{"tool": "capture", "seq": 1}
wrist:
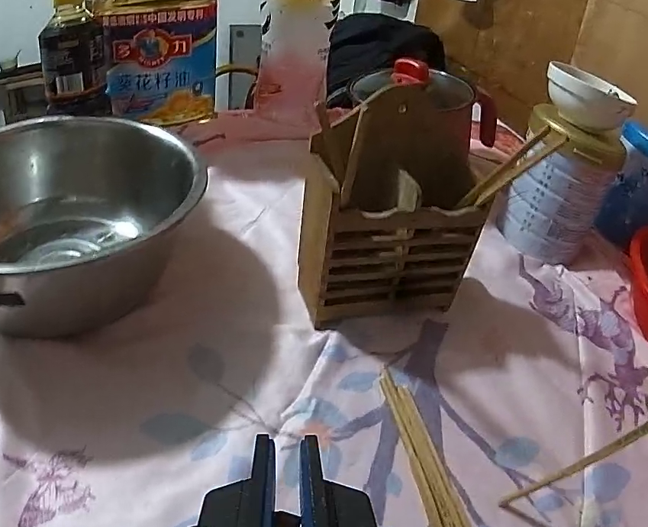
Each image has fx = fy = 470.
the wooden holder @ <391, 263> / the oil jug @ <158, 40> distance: 15.6 inches
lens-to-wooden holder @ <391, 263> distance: 15.5 inches
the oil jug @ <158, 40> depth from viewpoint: 20.2 inches
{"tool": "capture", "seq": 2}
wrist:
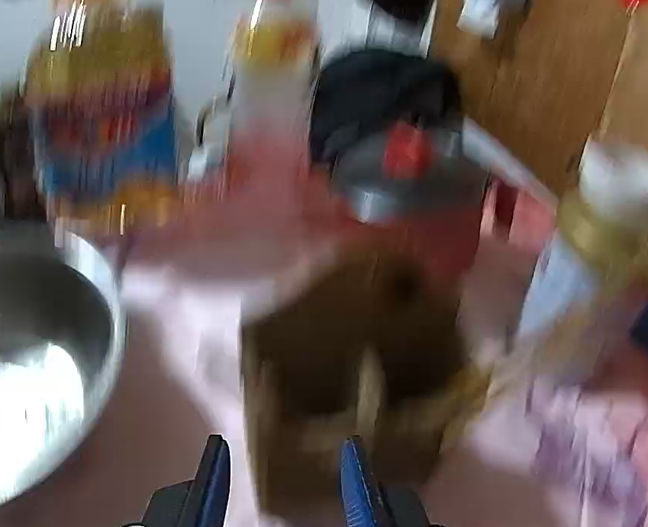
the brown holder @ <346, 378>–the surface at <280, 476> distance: 2.9 inches
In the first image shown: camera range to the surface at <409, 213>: 14.1 inches
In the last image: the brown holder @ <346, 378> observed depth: 11.2 inches
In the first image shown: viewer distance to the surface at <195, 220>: 20.1 inches
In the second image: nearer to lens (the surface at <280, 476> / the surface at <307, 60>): the surface at <280, 476>
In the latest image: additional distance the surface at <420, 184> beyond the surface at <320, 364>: 6.6 inches
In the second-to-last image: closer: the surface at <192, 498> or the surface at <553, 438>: the surface at <192, 498>
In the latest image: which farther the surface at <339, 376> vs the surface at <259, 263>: the surface at <259, 263>
